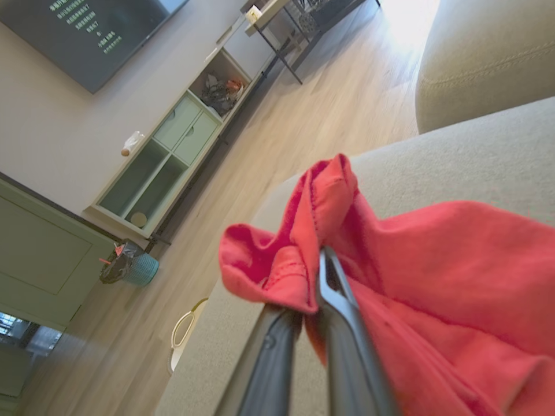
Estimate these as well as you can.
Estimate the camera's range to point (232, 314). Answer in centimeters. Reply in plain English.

About 35 cm from the camera.

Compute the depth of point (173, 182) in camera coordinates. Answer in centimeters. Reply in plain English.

212 cm from the camera.

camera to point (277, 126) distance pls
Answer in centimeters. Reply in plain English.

Somewhere near 186 cm.

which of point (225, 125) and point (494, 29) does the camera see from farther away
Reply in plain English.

Point (225, 125) is farther.

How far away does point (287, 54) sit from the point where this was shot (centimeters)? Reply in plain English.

275 cm or so.

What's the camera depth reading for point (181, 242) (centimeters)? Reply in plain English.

It's about 184 cm away.

